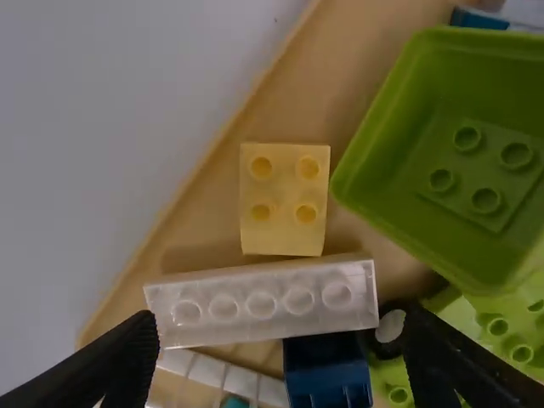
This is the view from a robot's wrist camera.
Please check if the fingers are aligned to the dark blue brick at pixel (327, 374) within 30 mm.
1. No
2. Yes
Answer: 1.
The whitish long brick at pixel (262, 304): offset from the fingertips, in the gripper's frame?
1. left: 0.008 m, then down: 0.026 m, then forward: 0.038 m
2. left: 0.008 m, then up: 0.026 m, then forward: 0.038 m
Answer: 1.
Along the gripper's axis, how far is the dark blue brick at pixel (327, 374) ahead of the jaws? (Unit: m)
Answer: 0.017 m.
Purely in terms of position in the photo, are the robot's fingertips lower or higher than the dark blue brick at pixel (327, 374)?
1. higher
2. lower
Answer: 1.
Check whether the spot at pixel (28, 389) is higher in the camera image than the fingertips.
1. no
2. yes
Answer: 1.
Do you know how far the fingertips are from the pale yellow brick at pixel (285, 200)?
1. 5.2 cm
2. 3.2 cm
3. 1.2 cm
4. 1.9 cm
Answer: 1.
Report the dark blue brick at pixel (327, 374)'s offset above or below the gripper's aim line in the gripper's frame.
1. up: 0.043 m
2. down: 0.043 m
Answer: 2.
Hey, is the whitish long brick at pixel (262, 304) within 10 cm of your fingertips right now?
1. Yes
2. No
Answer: 1.
